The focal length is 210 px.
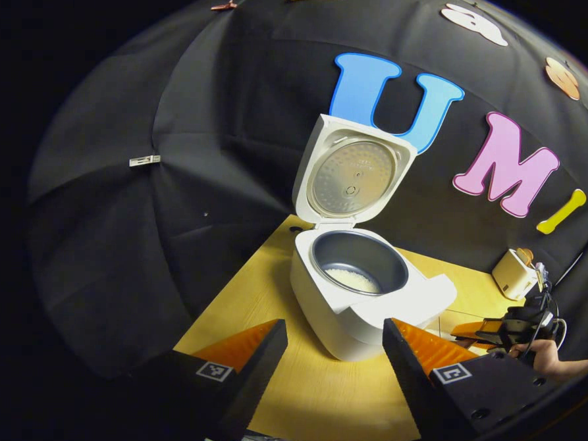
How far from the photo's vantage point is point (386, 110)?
412 mm

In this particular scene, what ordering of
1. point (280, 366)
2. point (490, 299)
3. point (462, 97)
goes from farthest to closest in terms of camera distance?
point (490, 299) > point (462, 97) > point (280, 366)

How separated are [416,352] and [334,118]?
355mm

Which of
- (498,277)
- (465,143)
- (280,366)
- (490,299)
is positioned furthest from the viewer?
(498,277)

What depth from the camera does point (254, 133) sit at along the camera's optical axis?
0.564 m

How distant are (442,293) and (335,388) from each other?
0.261 metres

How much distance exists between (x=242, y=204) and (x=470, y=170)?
28.76 inches

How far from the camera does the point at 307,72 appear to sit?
0.409 metres

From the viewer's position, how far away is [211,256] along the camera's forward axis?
75.6 cm

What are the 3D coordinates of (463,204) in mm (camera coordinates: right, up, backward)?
(499, 63, -482)

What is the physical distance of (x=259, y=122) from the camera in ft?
1.763

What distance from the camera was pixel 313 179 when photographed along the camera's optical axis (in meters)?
0.372

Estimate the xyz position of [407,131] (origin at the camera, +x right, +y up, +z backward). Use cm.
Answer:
(26.6, 25.9, -42.5)

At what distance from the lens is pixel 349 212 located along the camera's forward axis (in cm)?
46.8

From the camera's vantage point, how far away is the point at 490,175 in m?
0.388

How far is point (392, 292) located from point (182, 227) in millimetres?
653

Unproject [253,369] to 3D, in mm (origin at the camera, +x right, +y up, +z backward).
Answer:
(-25, -81, -78)

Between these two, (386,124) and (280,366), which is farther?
(386,124)

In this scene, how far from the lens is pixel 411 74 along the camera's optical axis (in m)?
0.328

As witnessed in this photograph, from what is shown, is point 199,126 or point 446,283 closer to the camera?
point 446,283

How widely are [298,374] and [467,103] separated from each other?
76.0 cm

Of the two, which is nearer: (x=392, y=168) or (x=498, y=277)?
(x=392, y=168)

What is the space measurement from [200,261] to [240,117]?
57.0 cm
